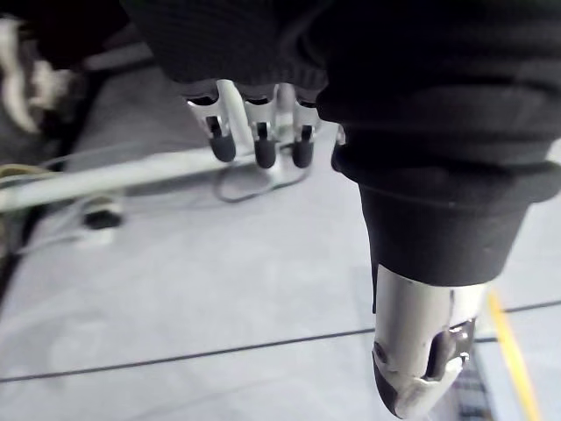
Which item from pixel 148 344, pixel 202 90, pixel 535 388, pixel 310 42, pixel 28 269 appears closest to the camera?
pixel 310 42

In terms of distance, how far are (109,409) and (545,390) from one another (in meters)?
0.712

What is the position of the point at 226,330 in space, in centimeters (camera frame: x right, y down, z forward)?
(-11.9, 21.6, 51.2)

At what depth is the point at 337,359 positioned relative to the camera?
0.456 m

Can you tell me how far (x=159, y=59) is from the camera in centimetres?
7.2

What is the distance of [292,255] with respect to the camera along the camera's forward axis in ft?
1.883

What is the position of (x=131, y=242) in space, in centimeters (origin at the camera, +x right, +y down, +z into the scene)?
(-39.0, 6.2, 66.3)

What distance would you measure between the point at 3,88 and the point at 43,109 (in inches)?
4.27

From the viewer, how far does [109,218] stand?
678 millimetres

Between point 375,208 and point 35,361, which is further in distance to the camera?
point 35,361

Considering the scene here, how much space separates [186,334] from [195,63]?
55.1cm

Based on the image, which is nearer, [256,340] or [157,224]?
[256,340]

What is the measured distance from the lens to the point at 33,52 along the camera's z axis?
0.671 metres

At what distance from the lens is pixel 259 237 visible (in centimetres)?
61.3

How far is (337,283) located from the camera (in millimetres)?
525

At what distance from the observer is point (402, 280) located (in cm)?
6.5

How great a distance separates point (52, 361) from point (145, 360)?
0.688ft

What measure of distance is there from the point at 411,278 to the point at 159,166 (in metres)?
0.641

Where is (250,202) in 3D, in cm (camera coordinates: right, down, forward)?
(-9.7, -4.0, 67.2)

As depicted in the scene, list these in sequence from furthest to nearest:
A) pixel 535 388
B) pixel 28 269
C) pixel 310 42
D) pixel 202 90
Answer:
pixel 28 269 > pixel 535 388 > pixel 202 90 > pixel 310 42

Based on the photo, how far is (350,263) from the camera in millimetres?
543

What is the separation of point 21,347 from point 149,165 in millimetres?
473

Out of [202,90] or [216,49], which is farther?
[202,90]
